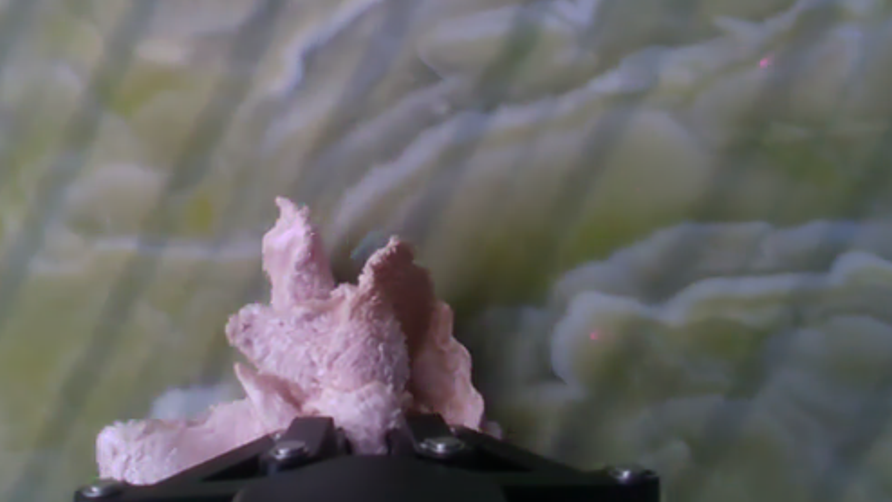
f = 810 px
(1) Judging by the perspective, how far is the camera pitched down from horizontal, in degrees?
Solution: 82
